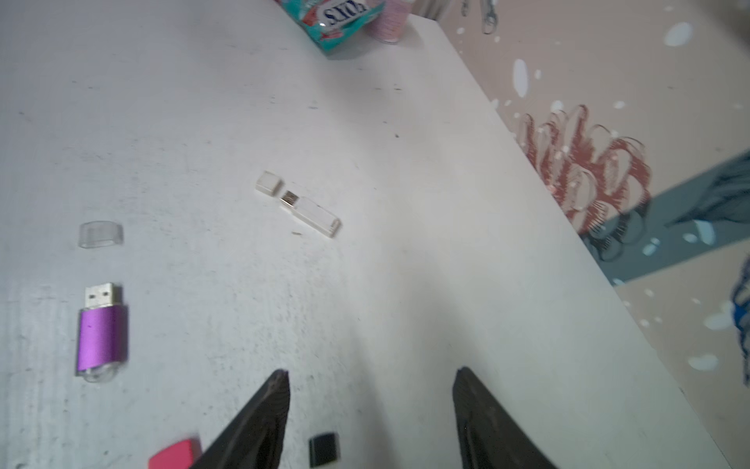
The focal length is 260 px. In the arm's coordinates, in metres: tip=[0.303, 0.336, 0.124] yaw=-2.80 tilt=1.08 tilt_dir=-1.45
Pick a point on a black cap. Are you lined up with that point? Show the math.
Black cap: pixel (323, 448)
Where the gripper would land, going straight down: (313, 396)
Offset right in the image ≈ 0.010 m
Offset up in the image ≈ -0.027 m
Image right, in the arm's axes = (cos(yaw), sin(yaw)) = (cos(-2.80), sin(-2.80)) = (-0.942, -0.335)
Image up, in the arm's axes = (-sin(yaw), cos(yaw)) = (0.335, -0.942)
Move = offset right × image right + offset up × image up = 0.010 × (-0.942, -0.335) + (-0.027) × (0.335, -0.942) = (-0.018, 0.022) m
New position = tip + move = (0.303, 0.336) + (-0.018, 0.022) = (0.285, 0.358) m
Distance to move = √((-0.018)² + 0.022²) = 0.028 m
Lined up (within 0.02 m)? 0.028 ≥ 0.02, so no
